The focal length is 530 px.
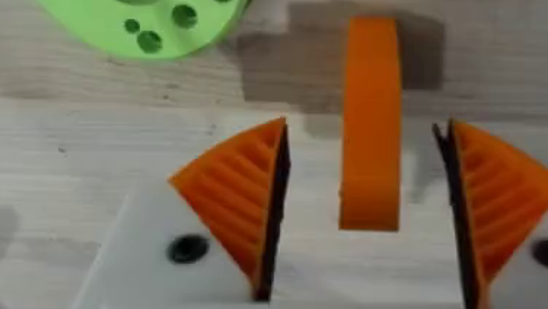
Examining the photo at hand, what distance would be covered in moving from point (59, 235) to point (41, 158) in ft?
0.178

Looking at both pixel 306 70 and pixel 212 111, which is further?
pixel 212 111

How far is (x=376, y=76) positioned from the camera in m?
0.181

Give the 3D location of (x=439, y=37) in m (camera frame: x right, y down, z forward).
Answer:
(0.071, -0.051, 0.220)

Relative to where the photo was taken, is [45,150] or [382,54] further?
[45,150]

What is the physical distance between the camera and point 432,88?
0.771 ft

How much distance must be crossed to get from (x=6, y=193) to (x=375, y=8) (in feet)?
0.724

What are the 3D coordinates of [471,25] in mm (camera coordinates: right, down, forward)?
(84, -55, 215)

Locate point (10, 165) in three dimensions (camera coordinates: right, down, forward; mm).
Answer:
(-133, 5, 300)

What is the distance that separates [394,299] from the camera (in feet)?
1.055

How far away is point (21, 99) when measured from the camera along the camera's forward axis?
27.3cm

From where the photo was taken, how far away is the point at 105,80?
10.21 inches

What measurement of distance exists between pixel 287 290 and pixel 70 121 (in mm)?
154

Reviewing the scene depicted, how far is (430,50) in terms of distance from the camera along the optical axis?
224 millimetres

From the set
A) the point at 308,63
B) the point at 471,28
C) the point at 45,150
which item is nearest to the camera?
the point at 471,28

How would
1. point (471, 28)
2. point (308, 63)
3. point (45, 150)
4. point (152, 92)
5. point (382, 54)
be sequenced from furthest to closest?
point (45, 150) → point (152, 92) → point (308, 63) → point (471, 28) → point (382, 54)

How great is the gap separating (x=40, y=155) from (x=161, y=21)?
119 mm

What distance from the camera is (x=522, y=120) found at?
0.237 m

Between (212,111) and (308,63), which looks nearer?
(308,63)

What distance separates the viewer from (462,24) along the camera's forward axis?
215mm

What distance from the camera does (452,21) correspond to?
215mm

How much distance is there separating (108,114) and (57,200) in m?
0.068

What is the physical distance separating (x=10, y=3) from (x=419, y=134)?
19.0 cm
